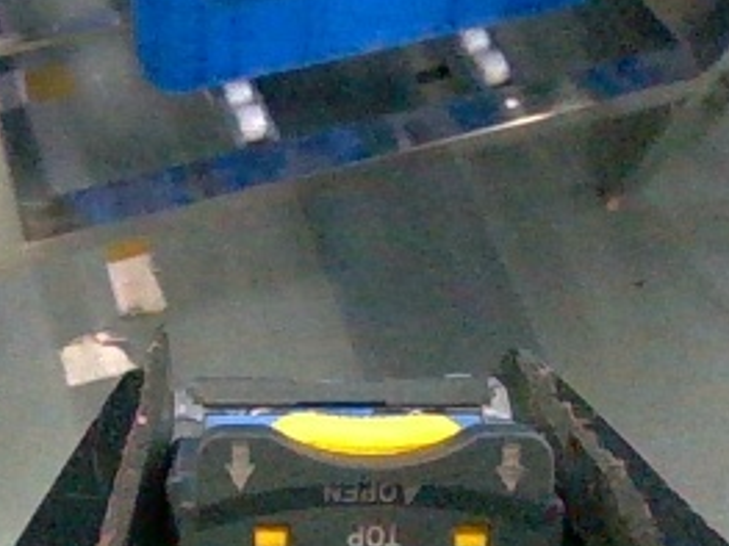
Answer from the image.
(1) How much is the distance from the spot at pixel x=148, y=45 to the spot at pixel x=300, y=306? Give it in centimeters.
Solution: Around 34.6 centimetres, point to point.
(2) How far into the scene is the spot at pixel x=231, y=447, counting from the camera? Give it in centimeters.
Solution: Roughly 8.7 centimetres.
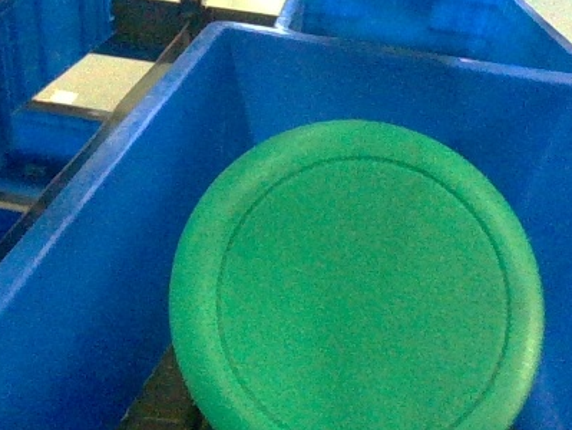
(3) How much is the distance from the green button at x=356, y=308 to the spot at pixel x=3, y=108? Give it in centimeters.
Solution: Around 60.8 centimetres, point to point.
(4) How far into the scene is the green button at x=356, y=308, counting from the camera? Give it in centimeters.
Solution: Roughly 6.7 centimetres.
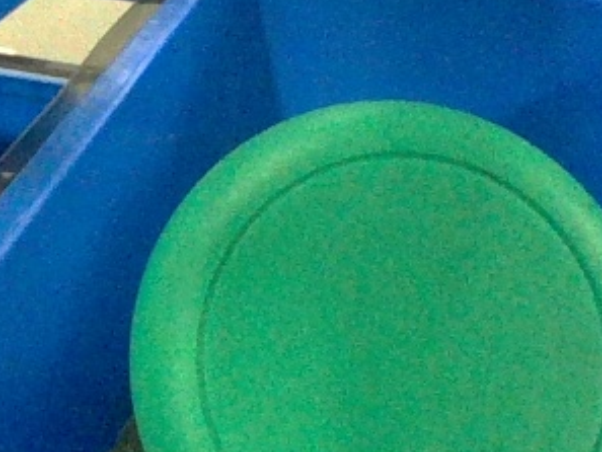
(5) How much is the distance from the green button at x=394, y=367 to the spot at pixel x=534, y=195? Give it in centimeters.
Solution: Around 1.8 centimetres, point to point.
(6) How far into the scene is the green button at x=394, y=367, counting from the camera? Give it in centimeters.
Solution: Roughly 6.6 centimetres.
